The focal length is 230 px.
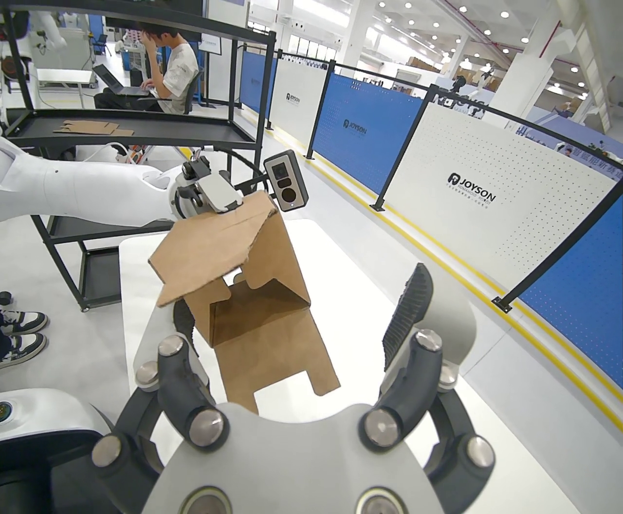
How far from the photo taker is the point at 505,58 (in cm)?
435.9

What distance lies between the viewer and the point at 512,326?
1.543 m

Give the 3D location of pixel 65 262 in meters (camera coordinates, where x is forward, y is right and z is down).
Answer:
(1.024, -1.078, 0.023)

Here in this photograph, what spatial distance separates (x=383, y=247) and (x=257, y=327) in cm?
167.1

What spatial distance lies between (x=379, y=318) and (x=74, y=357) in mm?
1006

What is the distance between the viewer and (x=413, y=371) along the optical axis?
0.073 metres

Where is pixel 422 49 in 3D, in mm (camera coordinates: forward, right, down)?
(4993, 2648, -4672)

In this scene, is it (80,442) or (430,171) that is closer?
(80,442)

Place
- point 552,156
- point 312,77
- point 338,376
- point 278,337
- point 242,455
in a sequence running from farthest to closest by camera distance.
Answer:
1. point 312,77
2. point 552,156
3. point 338,376
4. point 278,337
5. point 242,455

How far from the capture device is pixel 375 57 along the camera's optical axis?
4.893 metres

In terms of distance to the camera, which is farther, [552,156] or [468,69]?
[468,69]

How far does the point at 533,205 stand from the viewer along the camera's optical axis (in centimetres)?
136.0

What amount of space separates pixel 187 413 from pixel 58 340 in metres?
1.149

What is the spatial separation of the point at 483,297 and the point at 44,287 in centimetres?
240.5

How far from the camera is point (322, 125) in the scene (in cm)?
240.5

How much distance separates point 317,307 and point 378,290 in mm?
191

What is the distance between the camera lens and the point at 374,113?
199.6 centimetres

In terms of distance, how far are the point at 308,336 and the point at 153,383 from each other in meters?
0.120

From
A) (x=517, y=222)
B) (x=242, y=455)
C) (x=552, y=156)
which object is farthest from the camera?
(x=517, y=222)

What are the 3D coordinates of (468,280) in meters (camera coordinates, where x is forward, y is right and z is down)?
(1.636, 1.150, 0.169)

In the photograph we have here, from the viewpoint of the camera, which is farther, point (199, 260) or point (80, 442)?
point (80, 442)

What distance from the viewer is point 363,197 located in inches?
83.17

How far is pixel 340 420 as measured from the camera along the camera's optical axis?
0.197 ft
